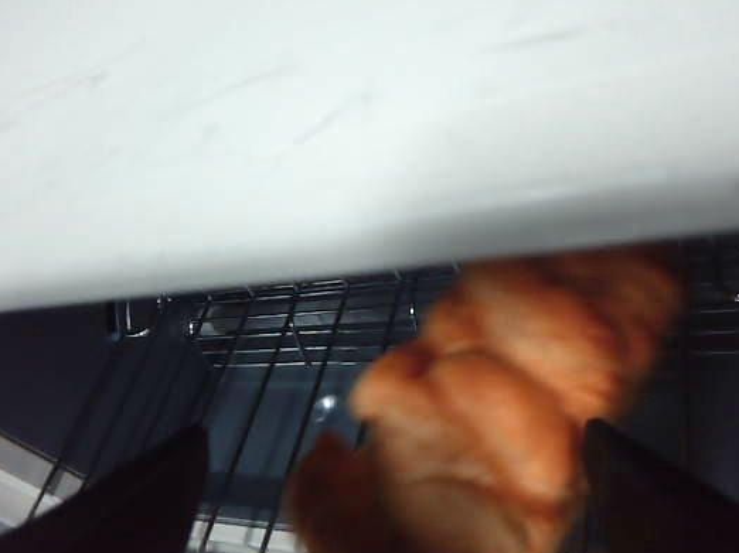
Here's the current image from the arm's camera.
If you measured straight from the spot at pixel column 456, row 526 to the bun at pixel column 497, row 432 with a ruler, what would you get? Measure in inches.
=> approx. 0.8 inches
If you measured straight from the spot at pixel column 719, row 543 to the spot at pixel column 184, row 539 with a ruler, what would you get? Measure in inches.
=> approx. 3.3 inches
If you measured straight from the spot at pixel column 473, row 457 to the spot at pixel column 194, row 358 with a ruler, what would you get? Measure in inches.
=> approx. 9.2 inches
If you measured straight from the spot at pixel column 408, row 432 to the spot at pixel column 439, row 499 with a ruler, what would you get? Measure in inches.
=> approx. 0.6 inches
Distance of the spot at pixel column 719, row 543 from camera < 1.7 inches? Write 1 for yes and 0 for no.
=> 0
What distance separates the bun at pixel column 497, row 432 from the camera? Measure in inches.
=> approx. 5.0 inches
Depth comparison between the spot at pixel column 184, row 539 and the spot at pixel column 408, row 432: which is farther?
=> the spot at pixel column 408, row 432
